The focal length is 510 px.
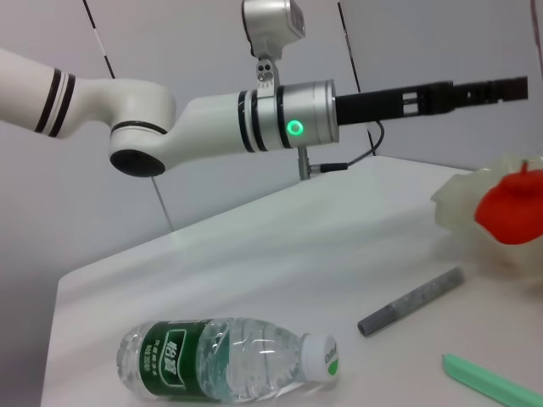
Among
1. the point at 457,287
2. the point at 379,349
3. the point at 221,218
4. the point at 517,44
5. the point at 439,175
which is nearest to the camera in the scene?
the point at 379,349

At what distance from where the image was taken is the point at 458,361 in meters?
0.345

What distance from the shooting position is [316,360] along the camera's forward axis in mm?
354

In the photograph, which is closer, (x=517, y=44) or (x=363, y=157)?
(x=517, y=44)

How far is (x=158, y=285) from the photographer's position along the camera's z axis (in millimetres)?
664

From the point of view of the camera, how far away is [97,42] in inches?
30.81

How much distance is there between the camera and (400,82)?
2.700ft

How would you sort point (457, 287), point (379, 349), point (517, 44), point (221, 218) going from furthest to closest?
1. point (221, 218)
2. point (517, 44)
3. point (457, 287)
4. point (379, 349)

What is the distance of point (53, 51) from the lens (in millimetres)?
765

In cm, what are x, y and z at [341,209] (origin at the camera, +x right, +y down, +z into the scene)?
(9.3, 0.6, 73.9)

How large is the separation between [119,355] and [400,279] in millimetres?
264

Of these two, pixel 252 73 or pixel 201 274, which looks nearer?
pixel 201 274

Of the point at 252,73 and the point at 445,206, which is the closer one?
the point at 445,206

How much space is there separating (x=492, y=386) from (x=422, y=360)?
0.211ft

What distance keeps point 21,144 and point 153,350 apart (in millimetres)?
516

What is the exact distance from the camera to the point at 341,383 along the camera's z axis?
0.379 meters

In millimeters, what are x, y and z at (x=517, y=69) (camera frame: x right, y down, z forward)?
(282, -159, 610)

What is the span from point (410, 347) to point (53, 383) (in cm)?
34.2

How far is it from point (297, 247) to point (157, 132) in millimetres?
252

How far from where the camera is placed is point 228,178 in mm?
898

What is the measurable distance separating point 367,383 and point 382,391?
0.047ft

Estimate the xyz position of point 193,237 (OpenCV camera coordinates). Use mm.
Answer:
(-131, 52, 808)

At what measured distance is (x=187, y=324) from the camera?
0.409 meters
